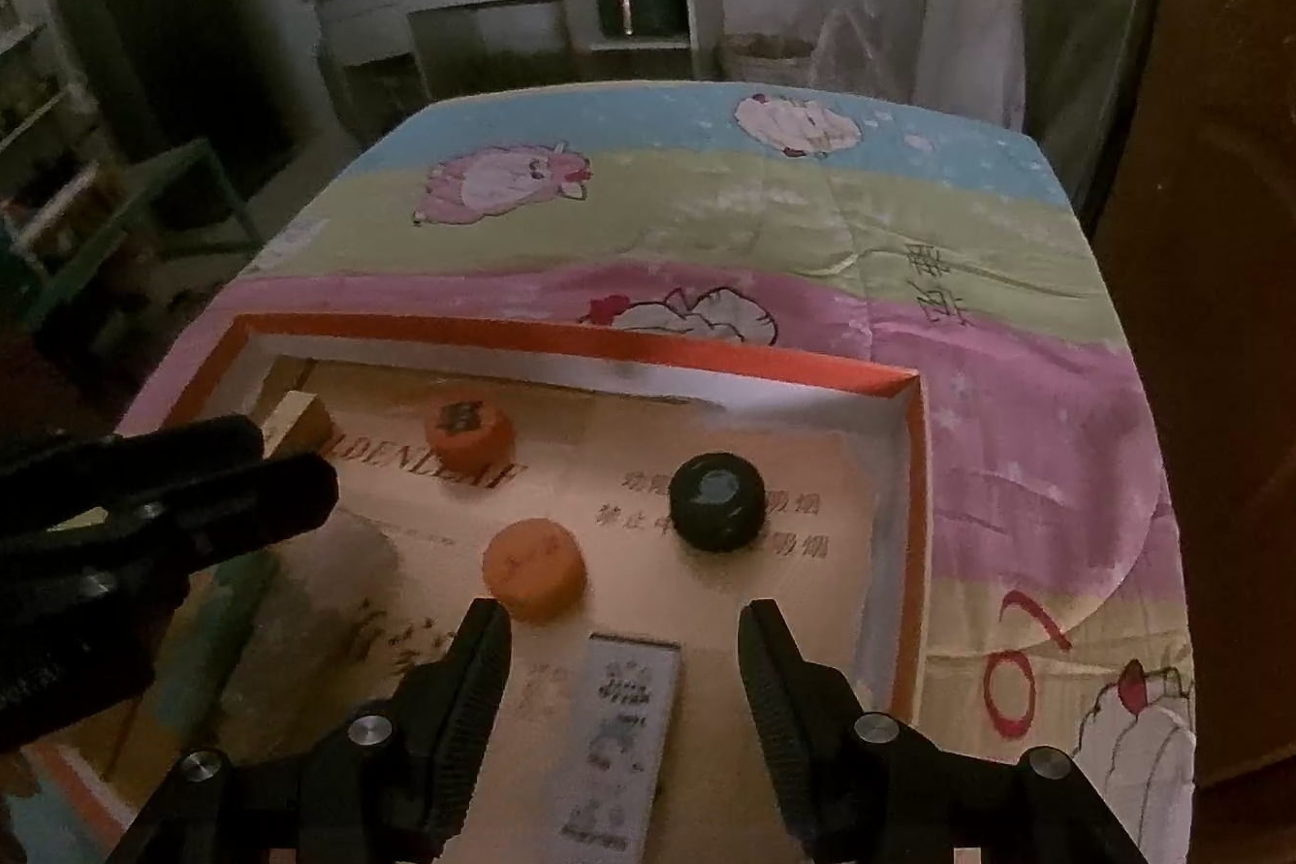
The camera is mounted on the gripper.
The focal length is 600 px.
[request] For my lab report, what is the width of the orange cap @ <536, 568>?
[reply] 3.0 cm
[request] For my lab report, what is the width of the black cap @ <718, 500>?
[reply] 2.9 cm
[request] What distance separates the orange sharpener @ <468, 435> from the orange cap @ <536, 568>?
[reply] 6.1 cm
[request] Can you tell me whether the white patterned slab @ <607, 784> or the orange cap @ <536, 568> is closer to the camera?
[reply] the white patterned slab
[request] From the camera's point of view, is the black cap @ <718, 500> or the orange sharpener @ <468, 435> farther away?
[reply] the orange sharpener
